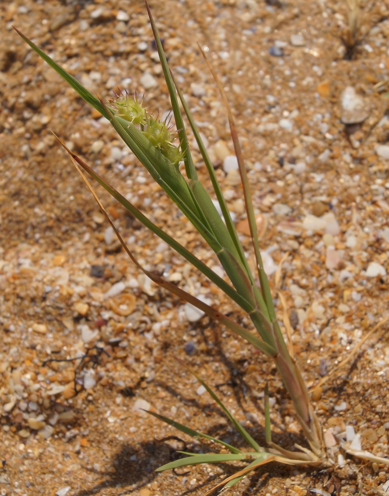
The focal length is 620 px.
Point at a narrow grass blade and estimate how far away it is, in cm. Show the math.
Position in the image: (246, 196)
Edge pixels: (198, 45), (272, 319)
Span in the image = sqrt((272 - 198)**2 + (319 - 45)**2) = 284 px
Real span ~ 6.2 cm
Depth = focal length * real span / span in the image = 620 * 6.2 / 284 = 13.5 cm
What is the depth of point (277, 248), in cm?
18.4
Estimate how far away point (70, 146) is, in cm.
20.1
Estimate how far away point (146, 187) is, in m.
0.19
